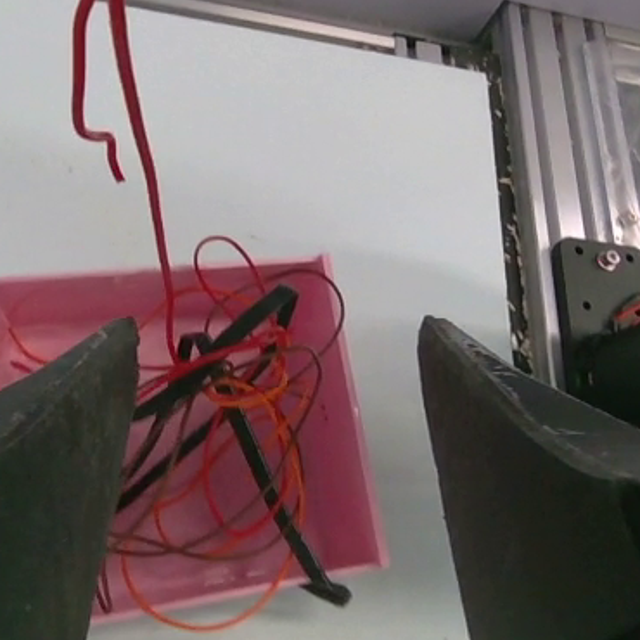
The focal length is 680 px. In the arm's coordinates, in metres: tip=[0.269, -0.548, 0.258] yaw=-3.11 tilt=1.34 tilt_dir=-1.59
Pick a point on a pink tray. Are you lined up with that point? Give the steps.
Pink tray: at (54, 310)
Where the gripper would land if lowered straight down: (186, 467)
Gap right in the picture ≈ -0.075 m
Gap up in the picture ≈ 0.074 m
Picture right, in the arm's axes = (cos(yaw), sin(yaw)) = (cos(-3.11), sin(-3.11)) = (-1.000, -0.032)
Picture up, in the arm's axes = (-sin(yaw), cos(yaw)) = (0.032, -1.000)
Move = gap right × picture right + gap up × picture up = -0.075 × (-1.000, -0.032) + 0.074 × (0.032, -1.000) = (0.077, -0.072) m
New position = tip + move = (0.269, -0.548) + (0.077, -0.072) = (0.346, -0.620) m
Distance to move = √(0.077² + (-0.072)²) = 0.105 m
Lined up (within 0.02 m)? 0.105 ≥ 0.02, so no
